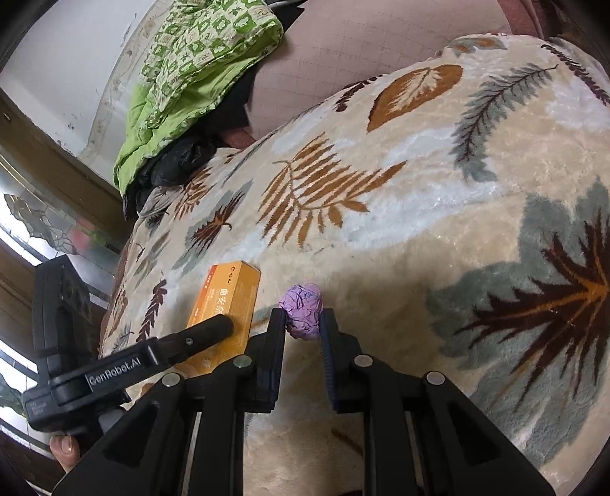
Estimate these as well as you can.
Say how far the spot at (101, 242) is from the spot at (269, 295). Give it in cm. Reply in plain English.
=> The distance separating the spot at (101, 242) and the spot at (269, 295) is roughly 121.4 cm.
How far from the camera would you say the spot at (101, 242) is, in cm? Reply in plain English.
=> The distance between the lens and the spot at (101, 242) is 86.9 cm.
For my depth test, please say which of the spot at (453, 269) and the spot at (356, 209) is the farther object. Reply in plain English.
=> Between the spot at (356, 209) and the spot at (453, 269), the one that lies farther from the camera is the spot at (356, 209).
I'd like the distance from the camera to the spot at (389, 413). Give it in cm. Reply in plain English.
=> Along the camera's viewing axis, the spot at (389, 413) is 5.1 cm out.
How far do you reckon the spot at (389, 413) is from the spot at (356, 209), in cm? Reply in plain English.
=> Measured in 3D, the distance from the spot at (389, 413) to the spot at (356, 209) is 14.6 cm.
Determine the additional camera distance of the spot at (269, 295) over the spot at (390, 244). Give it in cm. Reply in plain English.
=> How much farther the spot at (269, 295) is than the spot at (390, 244) from the camera: 4.1 cm.
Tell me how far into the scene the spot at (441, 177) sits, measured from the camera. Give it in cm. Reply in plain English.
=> The depth at the spot at (441, 177) is 14.1 cm.
